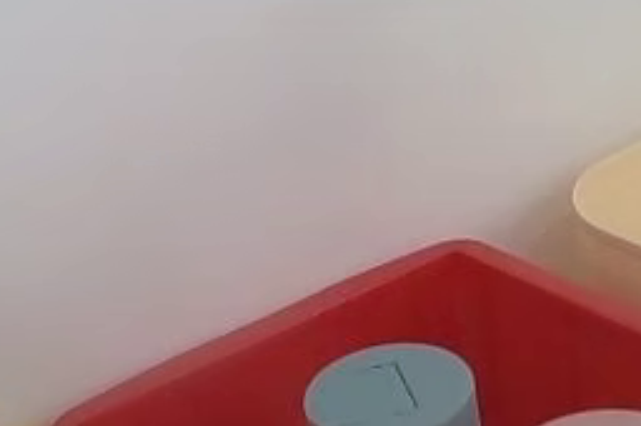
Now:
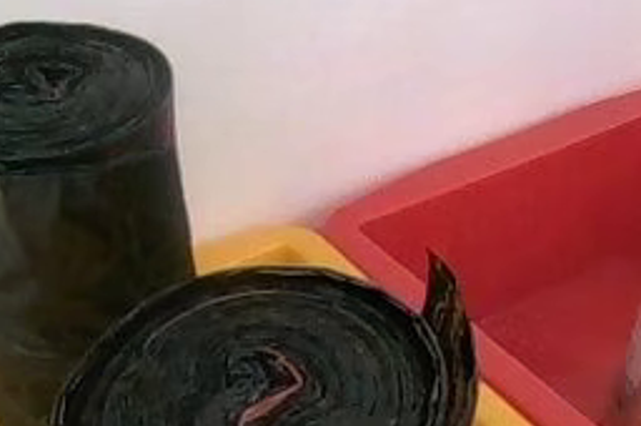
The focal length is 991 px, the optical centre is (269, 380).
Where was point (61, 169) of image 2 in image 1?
out of view
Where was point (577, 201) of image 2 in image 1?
hidden
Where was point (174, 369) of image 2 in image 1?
out of view
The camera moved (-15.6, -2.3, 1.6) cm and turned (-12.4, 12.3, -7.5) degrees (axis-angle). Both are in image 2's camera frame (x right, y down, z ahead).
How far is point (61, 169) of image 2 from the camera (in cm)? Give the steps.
Same point in image 1: out of view, so can't triangulate
Estimated depth ≈ 14.4 cm
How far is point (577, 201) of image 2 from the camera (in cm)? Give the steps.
Same point in image 1: hidden, so can't triangulate
Estimated depth ≈ 35.2 cm
